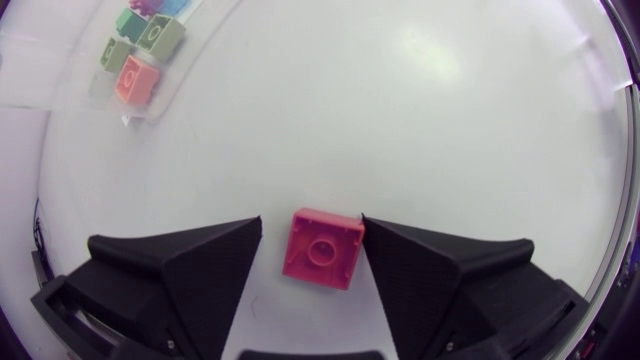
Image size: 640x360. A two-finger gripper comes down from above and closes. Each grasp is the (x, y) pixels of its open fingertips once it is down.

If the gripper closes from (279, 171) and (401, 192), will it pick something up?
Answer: No

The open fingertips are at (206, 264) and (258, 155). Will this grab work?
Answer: No

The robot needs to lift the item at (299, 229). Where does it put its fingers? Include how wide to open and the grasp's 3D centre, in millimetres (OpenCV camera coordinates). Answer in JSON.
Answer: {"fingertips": [[273, 231], [377, 256]], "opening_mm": 56, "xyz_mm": [7, 42, 110]}

